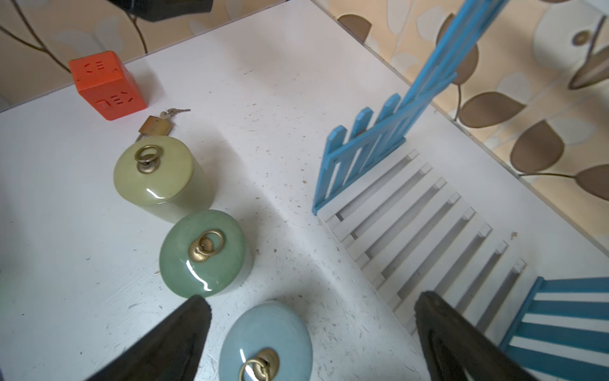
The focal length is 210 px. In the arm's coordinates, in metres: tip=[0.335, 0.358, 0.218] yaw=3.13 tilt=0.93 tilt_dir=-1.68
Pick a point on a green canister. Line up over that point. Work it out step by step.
Green canister: at (161, 181)
Going straight down, the gripper lands at: (289, 302)
Error right in the image ≈ -0.145 m
Error up in the image ≈ 0.107 m
Image right, in the arm's axes = (cos(yaw), sin(yaw)) = (cos(3.13), sin(3.13)) = (-1.000, 0.012)
Image up, in the arm's axes = (-sin(yaw), cos(yaw)) = (-0.012, -1.000)
Move = error right × image right + error up × image up = -0.145 × (-1.000, 0.012) + 0.107 × (-0.012, -1.000) = (0.144, -0.109) m
Goal = tip + move = (0.335, 0.358) + (0.144, -0.109) = (0.479, 0.249) m
Length of the move = √(0.144² + (-0.109)²) = 0.181 m
Already lined up (within 0.02 m)? 0.181 ≥ 0.02, so no
